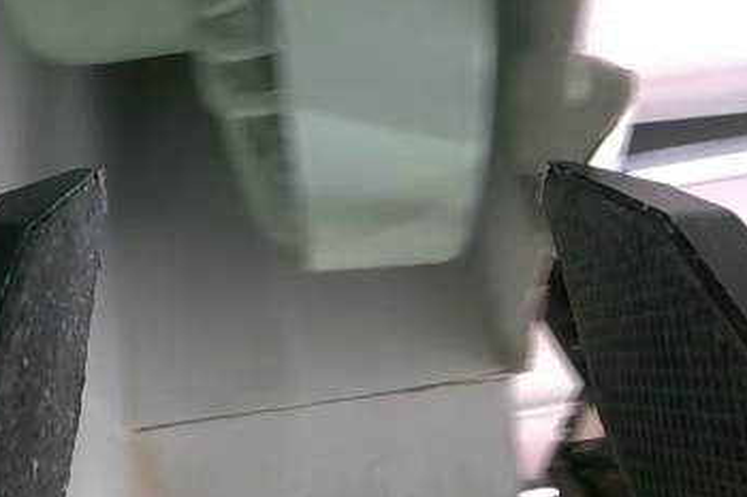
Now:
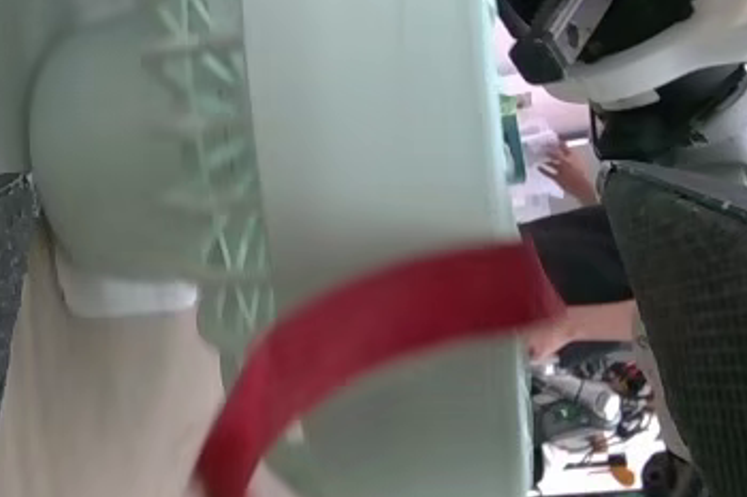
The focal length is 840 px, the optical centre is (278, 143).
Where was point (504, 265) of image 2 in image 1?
moved
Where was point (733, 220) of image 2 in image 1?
on the gripper
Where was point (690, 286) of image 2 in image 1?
on the gripper
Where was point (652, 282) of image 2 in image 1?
on the gripper
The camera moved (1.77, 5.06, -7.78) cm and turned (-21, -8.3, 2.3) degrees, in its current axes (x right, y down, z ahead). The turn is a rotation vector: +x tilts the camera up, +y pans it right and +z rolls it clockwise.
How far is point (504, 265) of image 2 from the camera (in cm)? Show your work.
In image 1: it moved, so can't triangulate
Depth ≈ 8.2 cm
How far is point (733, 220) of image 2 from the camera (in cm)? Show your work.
In image 1: it moves with the camera, so can't triangulate
Depth ≈ 7.5 cm
